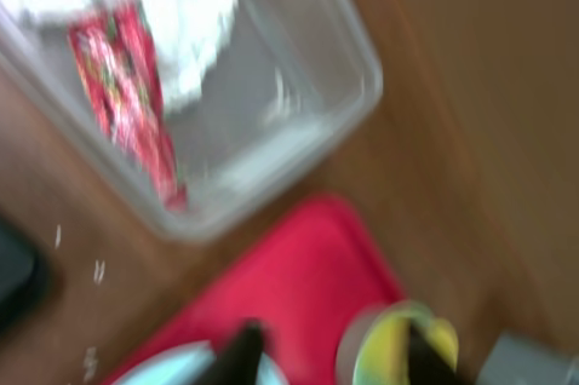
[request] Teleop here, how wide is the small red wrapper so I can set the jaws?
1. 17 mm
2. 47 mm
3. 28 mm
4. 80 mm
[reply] 2
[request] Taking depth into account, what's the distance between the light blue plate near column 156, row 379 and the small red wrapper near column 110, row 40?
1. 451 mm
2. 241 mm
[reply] 2
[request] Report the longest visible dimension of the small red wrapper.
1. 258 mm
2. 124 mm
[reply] 2
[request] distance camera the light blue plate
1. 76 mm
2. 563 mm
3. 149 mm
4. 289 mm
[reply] 4
